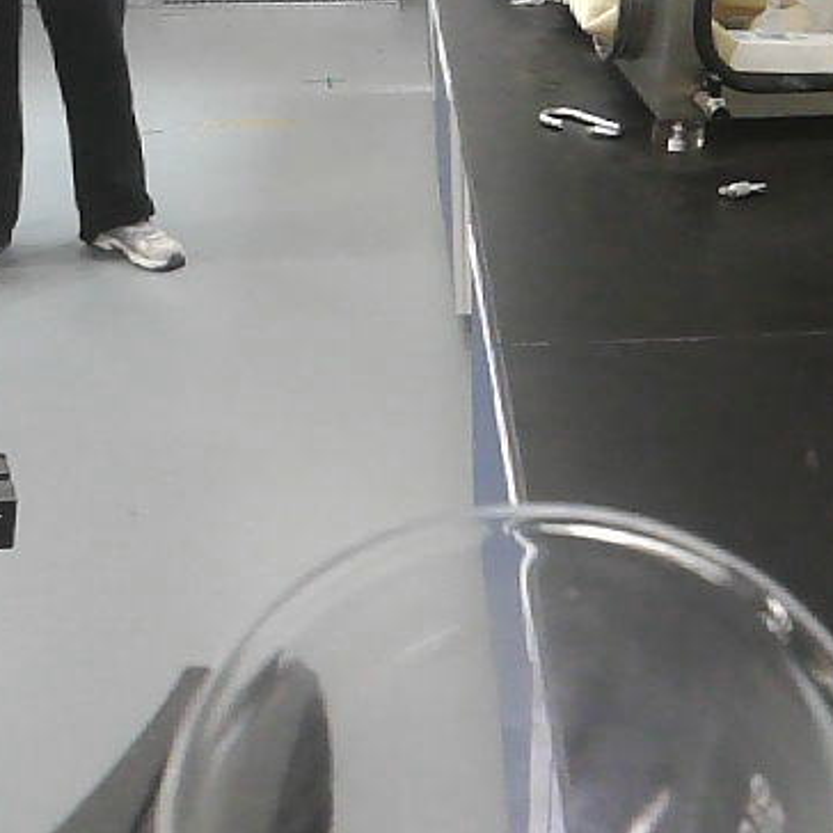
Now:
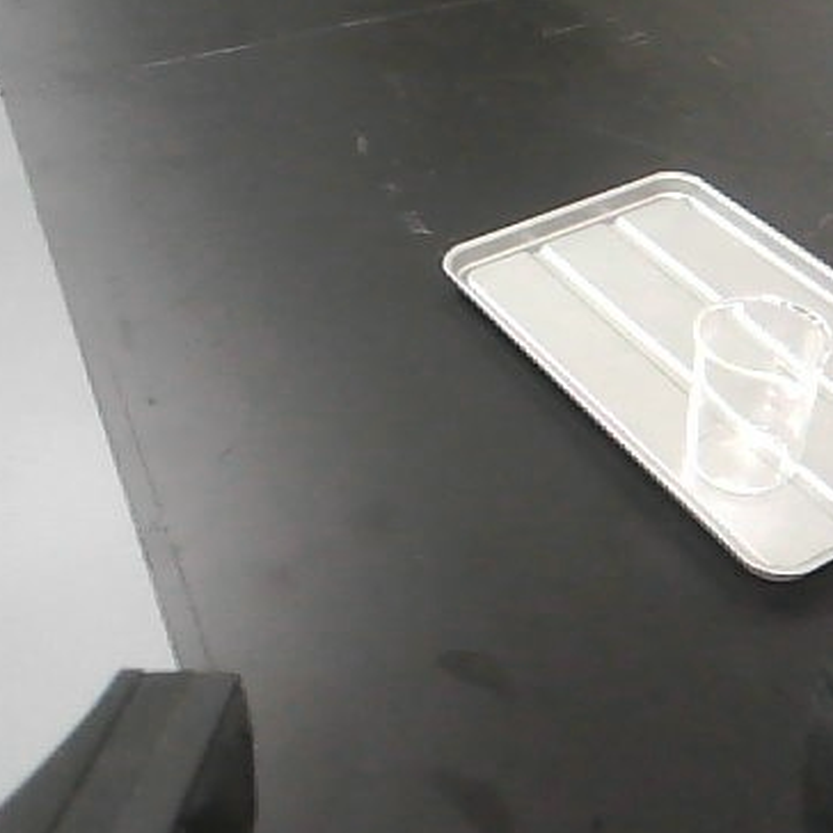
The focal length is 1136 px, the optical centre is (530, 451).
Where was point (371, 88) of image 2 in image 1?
[824, 401]
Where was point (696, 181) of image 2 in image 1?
out of view
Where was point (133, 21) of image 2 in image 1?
[614, 296]
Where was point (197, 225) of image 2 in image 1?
[654, 508]
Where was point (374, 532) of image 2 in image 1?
out of view
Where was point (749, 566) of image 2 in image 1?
out of view
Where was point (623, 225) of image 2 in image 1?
out of view
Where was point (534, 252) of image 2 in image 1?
out of view
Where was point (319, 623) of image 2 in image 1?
out of view
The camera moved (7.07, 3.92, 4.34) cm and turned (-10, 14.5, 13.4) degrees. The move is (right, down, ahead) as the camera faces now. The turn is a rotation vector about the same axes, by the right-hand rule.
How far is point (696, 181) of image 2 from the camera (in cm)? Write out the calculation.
Match in image 1: out of view, so can't triangulate
Depth by eye ≈ 56.9 cm
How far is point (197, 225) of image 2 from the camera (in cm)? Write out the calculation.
Match in image 1: (654, 508)
Lens distortion: small
With the camera's turn undone = (654, 508) rotated by (10, -14.5, -13.4) degrees = (353, 313)
Shift in x = 353 − 197 = 156 px
Pixels from centre = 353 − 530 = -177 px
Depth = (focal length × move right − pixels from centre × move ahead) ÷ shift = (1136 × 7.07 − (-177) × 4.34) ÷ 156 = (8031.52 − (-768.18)) ÷ 156 = 8799.7 ÷ 156 = 56.4 cm
